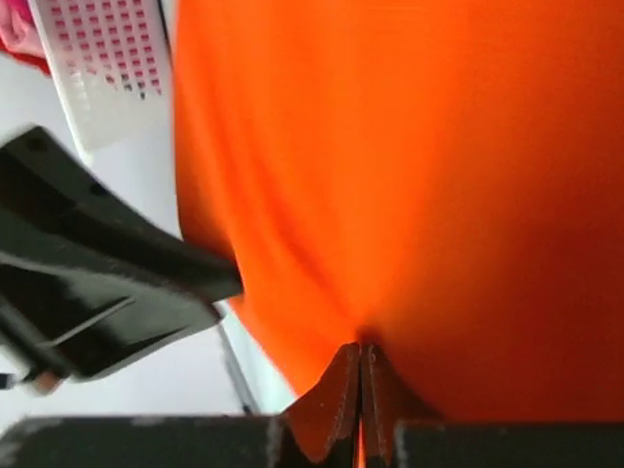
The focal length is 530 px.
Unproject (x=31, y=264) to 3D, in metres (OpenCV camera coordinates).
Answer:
(-0.119, 0.013, 0.233)

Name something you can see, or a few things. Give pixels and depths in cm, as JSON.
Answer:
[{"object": "basket", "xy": [96, 43], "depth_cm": 52.2}, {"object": "orange cloth", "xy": [495, 138], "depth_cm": 11.8}]

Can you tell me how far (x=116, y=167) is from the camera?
0.778 metres

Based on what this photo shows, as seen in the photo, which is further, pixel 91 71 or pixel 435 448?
pixel 91 71

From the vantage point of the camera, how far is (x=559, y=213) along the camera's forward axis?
0.355 ft

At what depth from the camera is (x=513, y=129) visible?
11.3cm

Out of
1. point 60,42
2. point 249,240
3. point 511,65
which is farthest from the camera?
point 60,42

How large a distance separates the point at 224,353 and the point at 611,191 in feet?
3.107

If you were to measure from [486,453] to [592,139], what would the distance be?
0.083m

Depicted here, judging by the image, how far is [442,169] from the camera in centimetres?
13.5

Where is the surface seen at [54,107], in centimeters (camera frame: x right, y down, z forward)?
(-33.8, -16.7, 72.5)

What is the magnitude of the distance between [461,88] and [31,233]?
0.626ft

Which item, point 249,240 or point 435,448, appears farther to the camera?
point 249,240

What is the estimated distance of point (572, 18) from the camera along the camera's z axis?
3.77 inches

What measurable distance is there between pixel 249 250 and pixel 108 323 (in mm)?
82

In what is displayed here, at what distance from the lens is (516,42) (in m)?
0.107

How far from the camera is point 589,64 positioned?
3.76 inches

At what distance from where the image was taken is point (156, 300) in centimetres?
24.1
